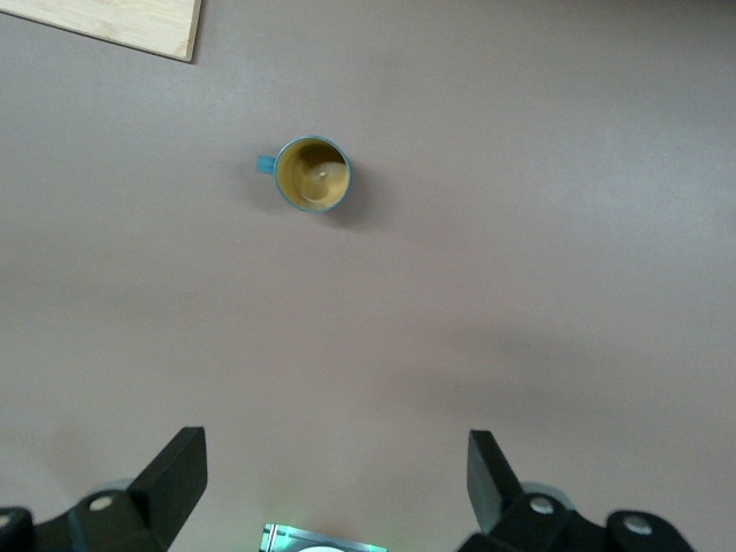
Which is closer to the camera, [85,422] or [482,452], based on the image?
[482,452]

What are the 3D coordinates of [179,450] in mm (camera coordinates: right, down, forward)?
(-56, 51, 131)

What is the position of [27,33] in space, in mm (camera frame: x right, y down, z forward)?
(-420, -298, 541)

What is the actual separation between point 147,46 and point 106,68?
6.4 centimetres

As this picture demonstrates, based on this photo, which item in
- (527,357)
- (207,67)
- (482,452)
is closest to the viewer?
(482,452)

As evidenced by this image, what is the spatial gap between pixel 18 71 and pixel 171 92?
0.191 m

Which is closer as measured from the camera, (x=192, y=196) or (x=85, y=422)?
(x=192, y=196)

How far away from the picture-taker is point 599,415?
0.630 metres

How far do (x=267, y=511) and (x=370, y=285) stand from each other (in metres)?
0.384

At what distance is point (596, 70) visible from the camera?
53.9 centimetres

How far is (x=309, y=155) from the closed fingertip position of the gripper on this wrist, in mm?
445

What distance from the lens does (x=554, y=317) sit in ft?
1.977

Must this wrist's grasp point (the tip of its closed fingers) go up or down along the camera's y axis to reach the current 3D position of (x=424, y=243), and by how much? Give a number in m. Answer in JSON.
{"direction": "up", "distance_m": 0.105}

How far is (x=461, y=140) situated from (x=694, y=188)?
12.05 inches

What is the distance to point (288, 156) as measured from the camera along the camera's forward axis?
0.503 metres

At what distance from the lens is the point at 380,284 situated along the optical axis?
1.960 ft

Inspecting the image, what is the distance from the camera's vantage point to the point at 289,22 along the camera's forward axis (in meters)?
0.534

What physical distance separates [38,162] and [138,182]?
0.431ft

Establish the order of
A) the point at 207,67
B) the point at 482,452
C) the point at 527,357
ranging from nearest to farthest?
the point at 482,452
the point at 207,67
the point at 527,357

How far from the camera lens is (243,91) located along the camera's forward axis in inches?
21.69

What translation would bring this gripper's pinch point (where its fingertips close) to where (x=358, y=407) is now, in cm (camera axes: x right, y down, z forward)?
(-0.7, 12.5, 46.9)

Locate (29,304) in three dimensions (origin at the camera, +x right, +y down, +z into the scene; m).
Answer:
(-0.472, 0.036, 0.609)

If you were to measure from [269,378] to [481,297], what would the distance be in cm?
31.4

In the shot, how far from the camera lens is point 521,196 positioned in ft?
1.874

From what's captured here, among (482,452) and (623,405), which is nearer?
(482,452)

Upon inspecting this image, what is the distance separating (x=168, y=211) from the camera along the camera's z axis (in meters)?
0.581

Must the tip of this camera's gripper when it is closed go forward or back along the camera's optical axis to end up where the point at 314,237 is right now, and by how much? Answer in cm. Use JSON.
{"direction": "forward", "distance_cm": 42.2}
